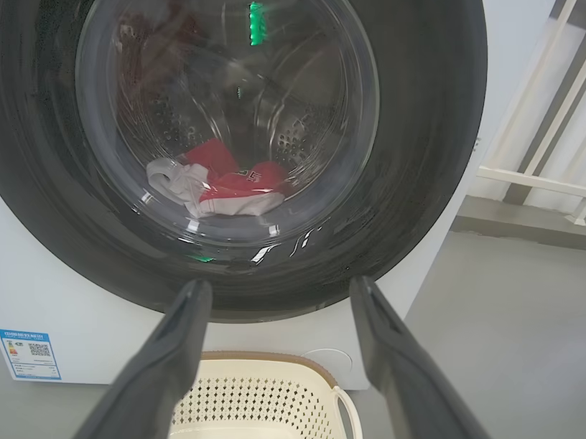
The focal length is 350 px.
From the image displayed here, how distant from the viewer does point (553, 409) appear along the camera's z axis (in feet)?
2.34

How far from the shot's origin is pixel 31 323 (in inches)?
18.51

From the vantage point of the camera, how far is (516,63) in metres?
0.38

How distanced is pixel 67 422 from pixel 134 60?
1.767ft

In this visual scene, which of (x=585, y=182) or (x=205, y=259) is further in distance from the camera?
(x=585, y=182)

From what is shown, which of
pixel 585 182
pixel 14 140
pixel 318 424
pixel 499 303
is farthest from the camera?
pixel 585 182

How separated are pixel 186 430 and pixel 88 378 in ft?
0.59

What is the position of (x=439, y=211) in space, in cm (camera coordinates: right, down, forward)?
(16.5, -0.8, 39.2)

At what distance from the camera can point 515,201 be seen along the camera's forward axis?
1692mm

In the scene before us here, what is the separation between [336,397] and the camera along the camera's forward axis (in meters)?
0.48

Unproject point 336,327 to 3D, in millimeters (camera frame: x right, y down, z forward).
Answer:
(69, 172, 537)

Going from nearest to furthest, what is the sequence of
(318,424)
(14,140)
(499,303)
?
(14,140) < (318,424) < (499,303)

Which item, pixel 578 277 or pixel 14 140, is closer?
pixel 14 140

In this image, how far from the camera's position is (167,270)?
0.41 metres

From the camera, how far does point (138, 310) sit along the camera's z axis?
478mm

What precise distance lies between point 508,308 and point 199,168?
1004 mm

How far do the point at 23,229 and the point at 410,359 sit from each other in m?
0.48

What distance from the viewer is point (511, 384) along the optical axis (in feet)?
2.49

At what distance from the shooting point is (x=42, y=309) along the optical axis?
0.46m

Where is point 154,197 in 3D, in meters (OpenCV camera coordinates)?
(-0.179, -0.027, 0.456)

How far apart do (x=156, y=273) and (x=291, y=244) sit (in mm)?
165

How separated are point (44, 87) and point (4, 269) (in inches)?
9.65

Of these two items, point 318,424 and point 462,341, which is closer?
point 318,424
